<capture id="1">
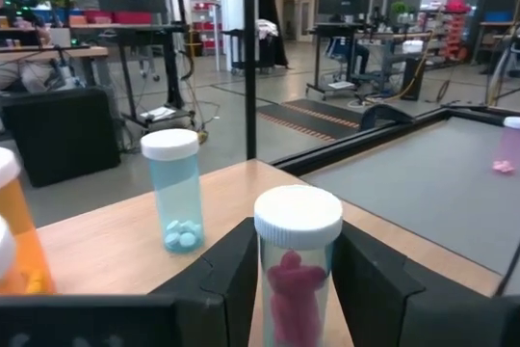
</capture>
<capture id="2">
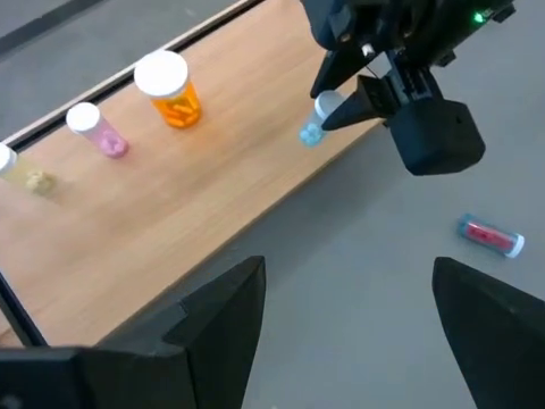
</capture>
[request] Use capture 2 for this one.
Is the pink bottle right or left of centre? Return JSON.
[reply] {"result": "left"}
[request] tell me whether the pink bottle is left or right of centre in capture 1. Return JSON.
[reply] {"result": "right"}
